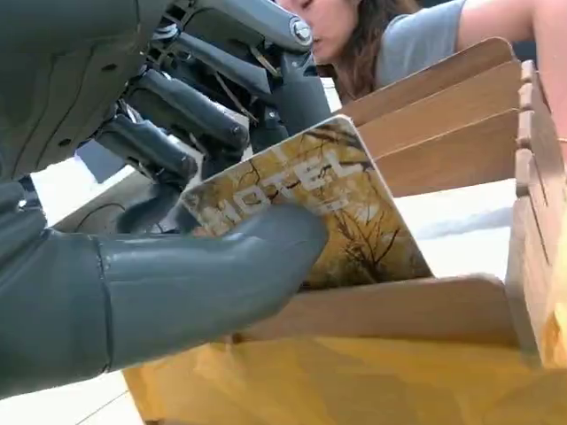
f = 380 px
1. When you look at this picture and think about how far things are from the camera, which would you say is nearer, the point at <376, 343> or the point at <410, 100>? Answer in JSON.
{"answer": "point at <376, 343>"}
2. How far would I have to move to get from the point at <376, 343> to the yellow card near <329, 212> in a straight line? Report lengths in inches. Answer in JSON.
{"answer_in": 1.5}
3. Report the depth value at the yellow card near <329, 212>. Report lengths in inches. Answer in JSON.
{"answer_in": 3.9}
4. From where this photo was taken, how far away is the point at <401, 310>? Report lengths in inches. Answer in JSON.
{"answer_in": 3.7}
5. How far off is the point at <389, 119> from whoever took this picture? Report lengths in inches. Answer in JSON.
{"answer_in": 8.1}
